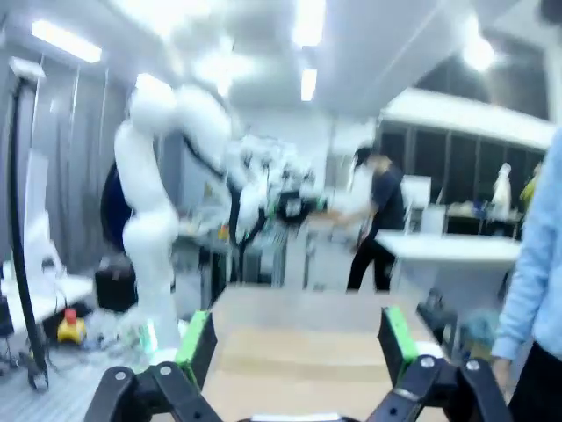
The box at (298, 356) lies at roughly 0.618 m from the camera.
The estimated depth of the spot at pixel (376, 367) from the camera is 0.556 m.
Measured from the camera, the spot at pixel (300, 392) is 0.498 m away.
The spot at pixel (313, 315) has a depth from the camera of 0.814 m.
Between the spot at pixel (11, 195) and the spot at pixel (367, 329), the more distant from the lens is the spot at pixel (367, 329).
